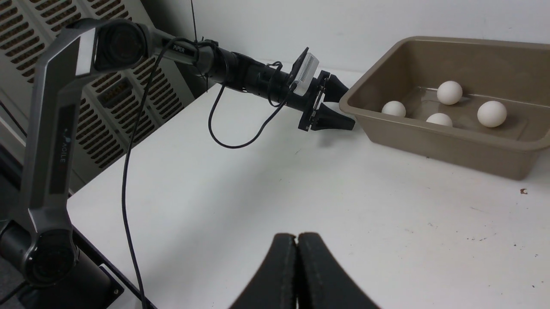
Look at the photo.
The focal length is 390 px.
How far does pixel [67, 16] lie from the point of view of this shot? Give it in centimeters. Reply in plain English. Pixel [67, 16] is at a depth of 92.2 centimeters.
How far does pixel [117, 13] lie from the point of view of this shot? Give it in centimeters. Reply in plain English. Pixel [117, 13] is at a depth of 101.6 centimeters.
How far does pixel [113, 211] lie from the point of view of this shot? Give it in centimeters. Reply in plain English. Pixel [113, 211] is at a depth of 75.7 centimeters.
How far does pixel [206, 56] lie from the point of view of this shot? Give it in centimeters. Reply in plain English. Pixel [206, 56] is at a depth of 62.4 centimeters.
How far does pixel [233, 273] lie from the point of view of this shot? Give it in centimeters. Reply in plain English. Pixel [233, 273] is at a depth of 56.3 centimeters.
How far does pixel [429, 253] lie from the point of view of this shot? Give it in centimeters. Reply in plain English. Pixel [429, 253] is at a depth of 49.1 centimeters.
